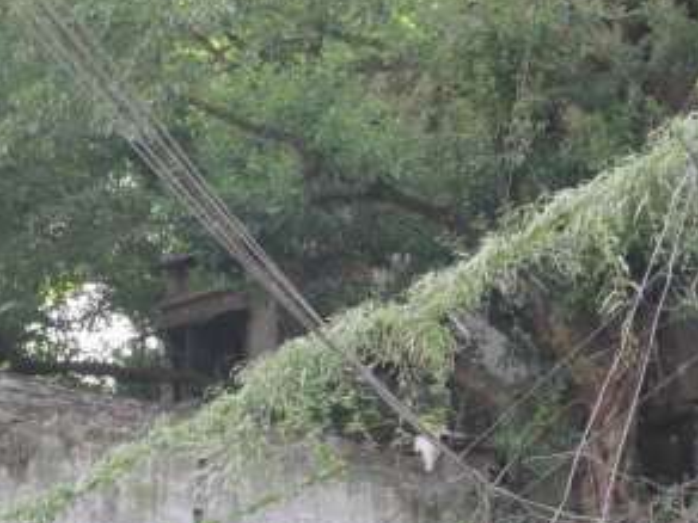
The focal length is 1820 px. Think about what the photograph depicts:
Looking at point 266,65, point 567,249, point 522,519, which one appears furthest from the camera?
point 266,65

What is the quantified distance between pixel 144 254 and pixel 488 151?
17.9 ft

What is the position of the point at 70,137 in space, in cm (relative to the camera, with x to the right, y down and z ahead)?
(-299, -133, 1949)

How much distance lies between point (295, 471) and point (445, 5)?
5287mm

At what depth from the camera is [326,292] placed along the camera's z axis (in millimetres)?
20594

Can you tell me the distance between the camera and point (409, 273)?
2067cm

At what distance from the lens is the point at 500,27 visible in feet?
61.7

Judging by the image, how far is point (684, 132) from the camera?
31.5ft

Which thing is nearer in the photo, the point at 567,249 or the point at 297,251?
the point at 567,249

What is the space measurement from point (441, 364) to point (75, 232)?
417 inches

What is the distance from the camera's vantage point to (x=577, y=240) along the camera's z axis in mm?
10333

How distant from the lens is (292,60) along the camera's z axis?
69.2 ft

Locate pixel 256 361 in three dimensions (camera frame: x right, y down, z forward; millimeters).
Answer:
(-605, 660, 11920)

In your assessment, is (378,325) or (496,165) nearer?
(378,325)

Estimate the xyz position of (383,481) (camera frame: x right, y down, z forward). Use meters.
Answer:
(0.36, 2.30, 18.90)

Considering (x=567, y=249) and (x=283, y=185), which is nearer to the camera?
(x=567, y=249)

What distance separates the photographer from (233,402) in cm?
1184

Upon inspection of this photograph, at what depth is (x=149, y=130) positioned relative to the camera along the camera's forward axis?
15.8 metres

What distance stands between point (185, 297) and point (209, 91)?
7867mm

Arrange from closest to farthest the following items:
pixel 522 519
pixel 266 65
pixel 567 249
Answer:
pixel 567 249, pixel 522 519, pixel 266 65

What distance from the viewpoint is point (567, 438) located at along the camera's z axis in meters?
19.4

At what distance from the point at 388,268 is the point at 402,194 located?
3.94ft

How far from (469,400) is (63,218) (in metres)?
5.08
